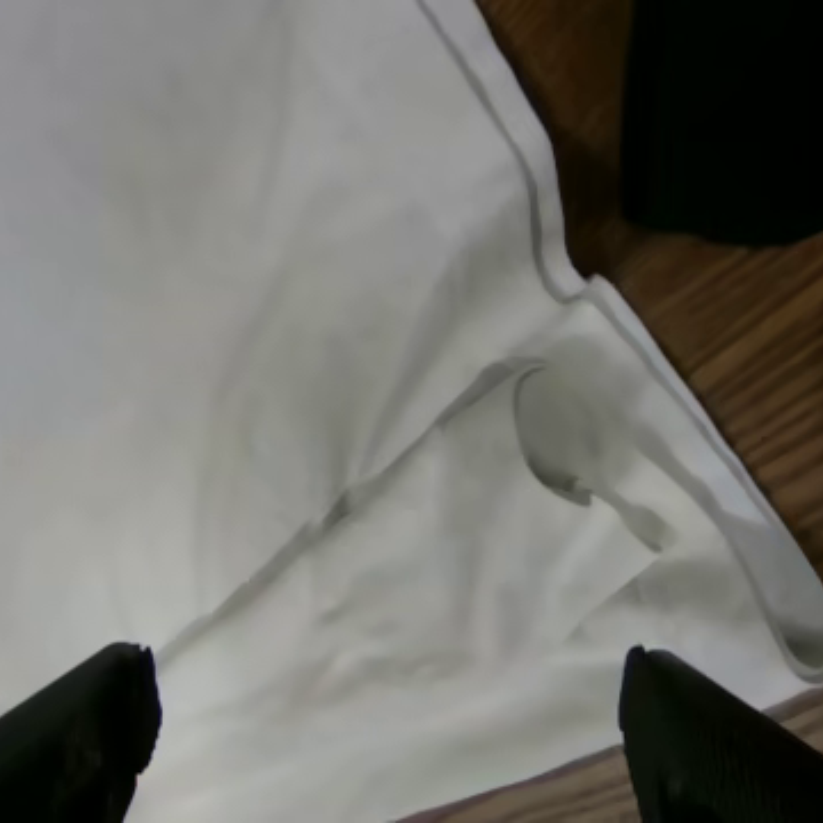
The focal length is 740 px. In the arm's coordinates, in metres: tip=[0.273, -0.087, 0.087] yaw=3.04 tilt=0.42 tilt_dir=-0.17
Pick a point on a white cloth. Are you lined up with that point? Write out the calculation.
White cloth: at (158, 369)
Going straight down, the gripper lands at: (560, 407)
Gap right in the image ≈ -0.125 m
Gap up in the image ≈ -0.010 m, ignoring height (the point only appears above the landing spot because of the viewpoint)
Image right, in the arm's axes = (cos(yaw), sin(yaw)) = (cos(3.04), sin(3.04)) = (-0.995, 0.101)
Image up, in the arm's axes = (-sin(yaw), cos(yaw)) = (-0.101, -0.995)
Move = gap right × image right + gap up × image up = -0.125 × (-0.995, 0.101) + (-0.010) × (-0.101, -0.995) = (0.125, -0.003) m
Goal = tip + move = (0.273, -0.087) + (0.125, -0.003) = (0.398, -0.090) m
Length of the move = √(0.125² + (-0.003)²) = 0.125 m
Lined up (within 0.02 m)? 0.125 ≥ 0.02, so no
